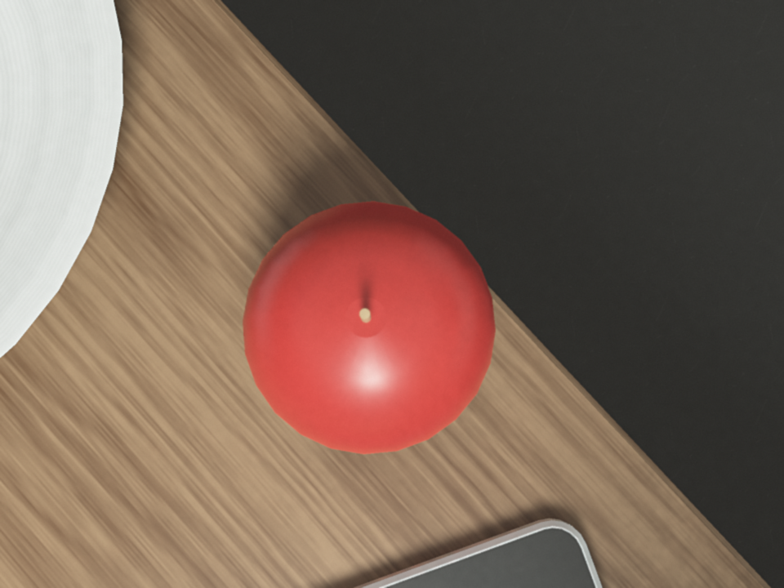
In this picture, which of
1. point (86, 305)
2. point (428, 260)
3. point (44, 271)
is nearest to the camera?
point (428, 260)

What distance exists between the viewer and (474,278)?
0.860ft

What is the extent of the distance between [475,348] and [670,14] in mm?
1120

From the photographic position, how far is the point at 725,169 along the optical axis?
123.7 cm

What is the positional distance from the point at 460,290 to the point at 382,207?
1.26 inches

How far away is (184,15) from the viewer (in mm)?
321

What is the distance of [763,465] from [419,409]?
3.479ft

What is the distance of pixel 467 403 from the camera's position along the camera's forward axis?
0.881 feet

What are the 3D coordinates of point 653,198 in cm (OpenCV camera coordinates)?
(32.8, -11.9, 123.3)

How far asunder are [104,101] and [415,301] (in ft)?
0.39

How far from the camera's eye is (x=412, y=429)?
258 mm

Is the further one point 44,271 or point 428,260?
point 44,271

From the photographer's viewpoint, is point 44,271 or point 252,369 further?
point 44,271

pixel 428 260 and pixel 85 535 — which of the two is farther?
pixel 85 535

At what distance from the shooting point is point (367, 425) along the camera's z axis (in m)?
0.25

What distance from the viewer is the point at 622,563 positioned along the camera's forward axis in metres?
0.30

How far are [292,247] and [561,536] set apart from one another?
0.12 m

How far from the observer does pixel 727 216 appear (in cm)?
123.1

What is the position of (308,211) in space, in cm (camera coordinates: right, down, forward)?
(-2.7, -2.6, 31.4)

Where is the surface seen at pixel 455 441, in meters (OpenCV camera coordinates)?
(0.020, 0.046, 0.306)

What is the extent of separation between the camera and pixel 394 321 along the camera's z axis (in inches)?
9.65

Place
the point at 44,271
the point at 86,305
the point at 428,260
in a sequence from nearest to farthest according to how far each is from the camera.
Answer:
the point at 428,260 → the point at 44,271 → the point at 86,305

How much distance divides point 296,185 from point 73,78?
7.5cm
